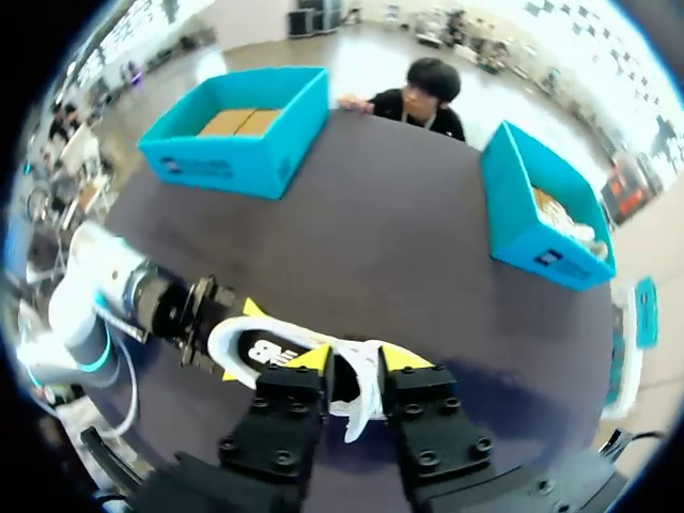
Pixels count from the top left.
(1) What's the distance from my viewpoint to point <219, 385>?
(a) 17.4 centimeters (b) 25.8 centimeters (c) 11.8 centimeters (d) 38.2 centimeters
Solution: (b) 25.8 centimeters
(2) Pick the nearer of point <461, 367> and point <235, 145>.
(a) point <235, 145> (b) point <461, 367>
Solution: (a) point <235, 145>
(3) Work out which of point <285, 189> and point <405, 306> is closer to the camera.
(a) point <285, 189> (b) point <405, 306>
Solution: (b) point <405, 306>
